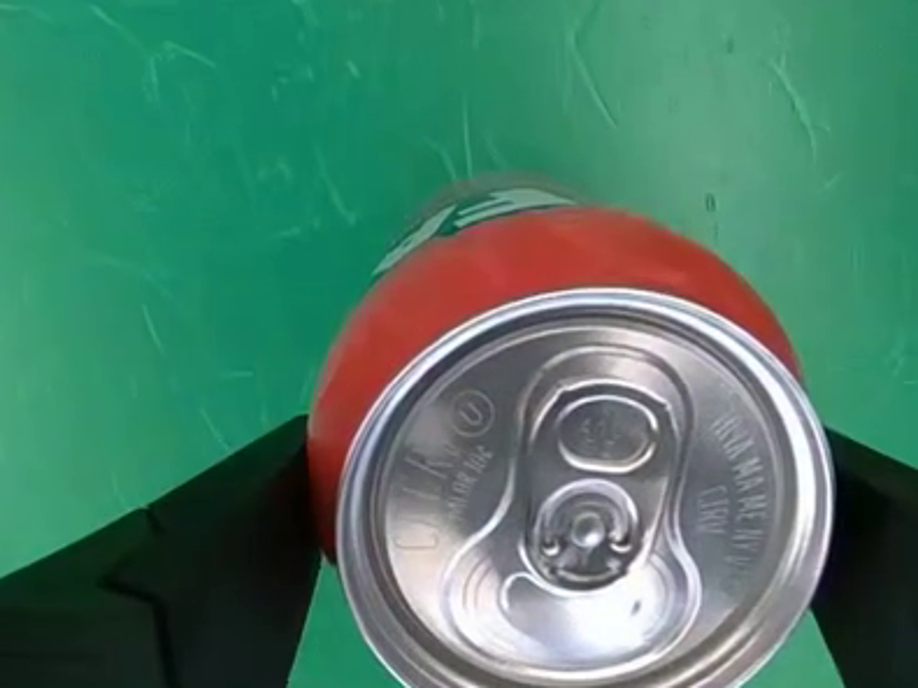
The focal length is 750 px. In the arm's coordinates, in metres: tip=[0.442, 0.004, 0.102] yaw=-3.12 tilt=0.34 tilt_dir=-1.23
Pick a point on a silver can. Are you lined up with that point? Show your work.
Silver can: at (586, 503)
Where the gripper would land: (558, 446)
Offset right in the picture ≈ 0.004 m
Offset up in the picture ≈ 0.002 m
Picture right, in the arm's axes = (cos(yaw), sin(yaw)) = (cos(-3.12), sin(-3.12)) = (-1.000, -0.022)
Picture up, in the arm's axes = (-sin(yaw), cos(yaw)) = (0.022, -1.000)
Move = offset right · picture right + offset up · picture up = 0.004 · (-1.000, -0.022) + 0.002 · (0.022, -1.000) = (-0.004, -0.002) m
Goal = tip + move = (0.442, 0.004) + (-0.004, -0.002) = (0.438, 0.002) m
Distance to move = √((-0.004)² + (-0.002)²) = 0.004 m
Lined up (within 0.02 m)? 0.004 < 0.02, so yes
